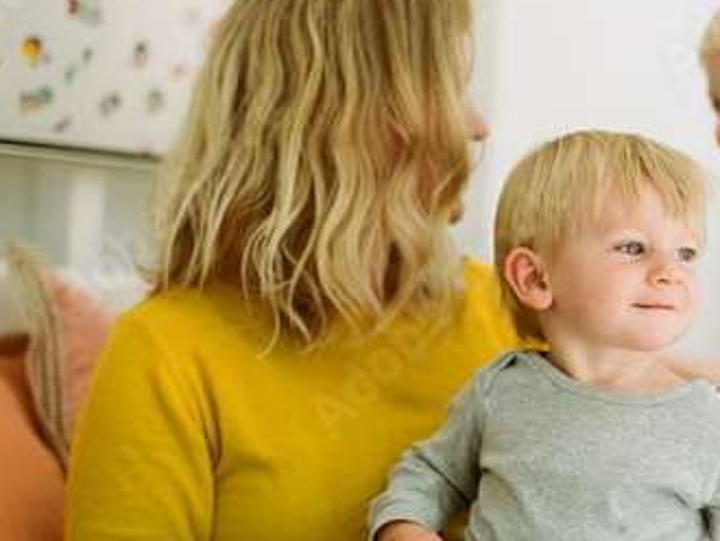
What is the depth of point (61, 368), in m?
1.404
